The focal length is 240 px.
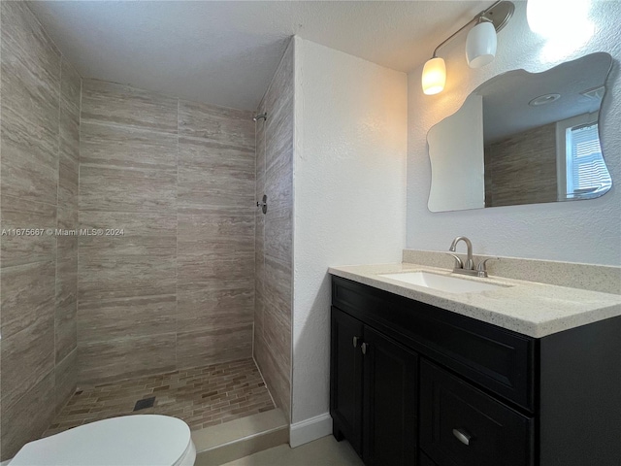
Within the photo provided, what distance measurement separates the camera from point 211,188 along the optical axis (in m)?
1.95

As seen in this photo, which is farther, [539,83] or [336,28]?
[336,28]

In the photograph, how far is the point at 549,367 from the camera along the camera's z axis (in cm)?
54

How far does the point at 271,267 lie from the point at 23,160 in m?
1.31

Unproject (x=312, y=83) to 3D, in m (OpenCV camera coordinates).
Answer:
(0.01, -0.81, 1.30)

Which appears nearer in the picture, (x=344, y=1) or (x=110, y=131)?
(x=344, y=1)

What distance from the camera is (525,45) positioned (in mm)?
1025

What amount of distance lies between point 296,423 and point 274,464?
0.18m

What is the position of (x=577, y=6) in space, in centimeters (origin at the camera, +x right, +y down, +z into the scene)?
(97, -82, 87)

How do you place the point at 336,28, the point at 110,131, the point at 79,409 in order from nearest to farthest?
the point at 336,28, the point at 79,409, the point at 110,131

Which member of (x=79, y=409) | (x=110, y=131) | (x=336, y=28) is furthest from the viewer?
(x=110, y=131)

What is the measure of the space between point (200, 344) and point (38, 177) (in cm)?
145

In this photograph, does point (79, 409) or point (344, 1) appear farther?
point (79, 409)

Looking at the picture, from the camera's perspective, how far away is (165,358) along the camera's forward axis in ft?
5.96

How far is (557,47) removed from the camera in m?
0.93

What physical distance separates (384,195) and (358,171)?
0.24 meters

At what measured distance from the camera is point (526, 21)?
102 centimetres

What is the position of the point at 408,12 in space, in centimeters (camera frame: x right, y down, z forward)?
(45, -103, 112)

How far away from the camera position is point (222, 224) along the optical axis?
1983mm

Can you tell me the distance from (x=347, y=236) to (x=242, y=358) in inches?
57.3

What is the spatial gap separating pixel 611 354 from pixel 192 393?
199 centimetres

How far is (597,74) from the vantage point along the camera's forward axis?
0.84 meters

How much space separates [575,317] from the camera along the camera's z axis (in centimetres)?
58
